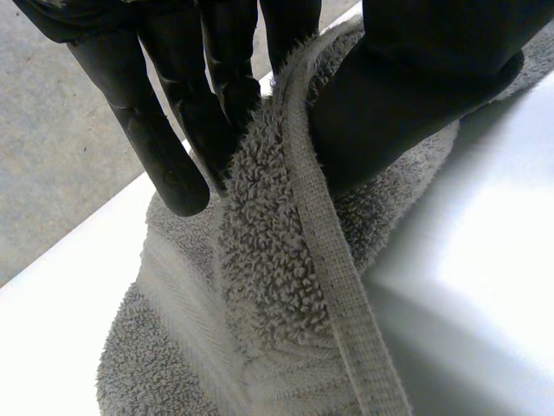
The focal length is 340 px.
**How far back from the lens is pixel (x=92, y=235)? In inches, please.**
Around 22.0 inches.

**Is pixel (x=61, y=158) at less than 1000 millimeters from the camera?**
yep

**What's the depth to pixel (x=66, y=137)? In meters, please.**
Around 0.616 meters.

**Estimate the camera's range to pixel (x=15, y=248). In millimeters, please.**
Somewhere near 613 millimeters.

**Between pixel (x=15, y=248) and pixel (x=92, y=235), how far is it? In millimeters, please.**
Roughly 181 millimeters in a straight line.

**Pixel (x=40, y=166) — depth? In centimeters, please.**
60.6 centimeters or so.

